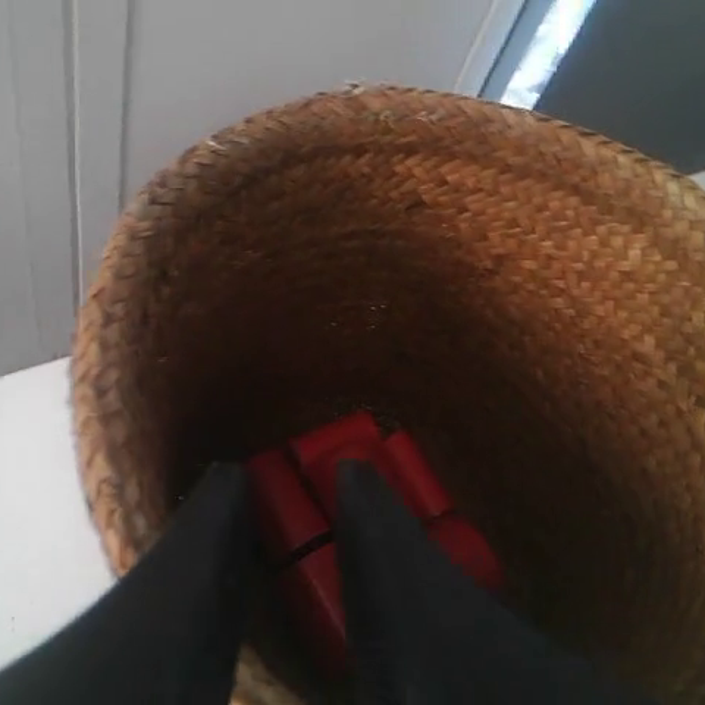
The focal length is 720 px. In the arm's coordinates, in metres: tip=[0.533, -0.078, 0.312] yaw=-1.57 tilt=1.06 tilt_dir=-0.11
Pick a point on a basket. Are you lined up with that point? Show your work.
Basket: at (470, 270)
Where the gripper would land, going straight down: below the picture
Gap right in the picture ≈ 0.116 m
Gap up in the picture ≈ 0.192 m
Picture right, in the arm's axes = (cos(yaw), sin(yaw)) = (cos(-1.57), sin(-1.57)) = (0.001, -1.000)
Picture up, in the arm's axes = (-sin(yaw), cos(yaw)) = (1.000, 0.001)
Move = gap right × picture right + gap up × picture up = 0.116 × (0.001, -1.000) + 0.192 × (1.000, 0.001) = (0.192, -0.116) m
New position = tip + move = (0.533, -0.078) + (0.192, -0.116) = (0.725, -0.194) m
Distance to move = √(0.192² + (-0.116)²) = 0.224 m
Lined up (within 0.02 m)? 0.224 ≥ 0.02, so no
